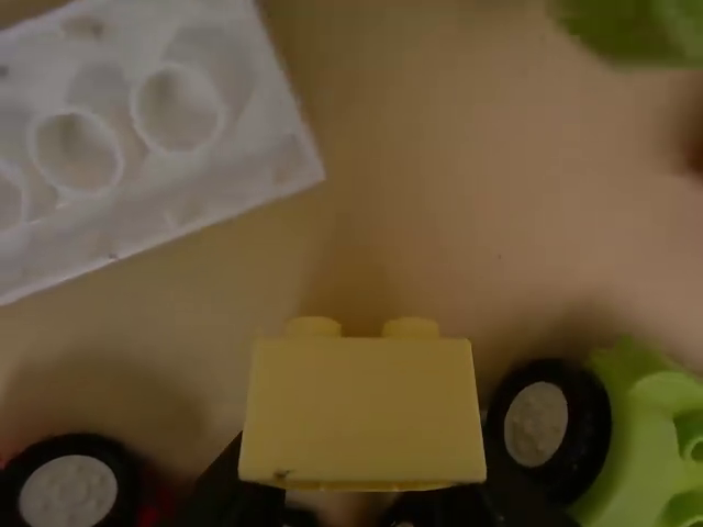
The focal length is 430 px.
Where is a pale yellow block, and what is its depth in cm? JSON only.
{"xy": [349, 414], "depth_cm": 6.1}
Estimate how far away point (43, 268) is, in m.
0.088
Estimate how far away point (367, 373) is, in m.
0.064
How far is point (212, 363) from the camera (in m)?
0.100
